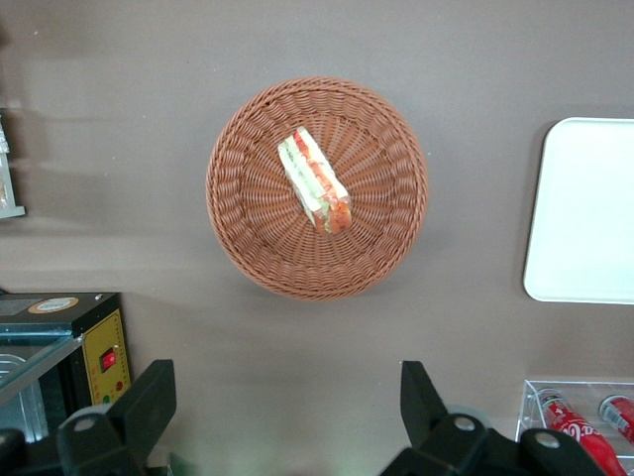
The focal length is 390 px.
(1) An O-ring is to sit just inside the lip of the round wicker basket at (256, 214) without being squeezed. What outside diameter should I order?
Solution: 0.274 m
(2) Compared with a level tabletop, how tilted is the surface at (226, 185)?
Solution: 62°
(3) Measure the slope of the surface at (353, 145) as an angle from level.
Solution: 2°
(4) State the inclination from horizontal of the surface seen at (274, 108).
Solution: 59°
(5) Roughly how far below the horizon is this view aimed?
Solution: 79°
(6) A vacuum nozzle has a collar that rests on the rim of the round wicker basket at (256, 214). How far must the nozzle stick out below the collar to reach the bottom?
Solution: 0.049 m
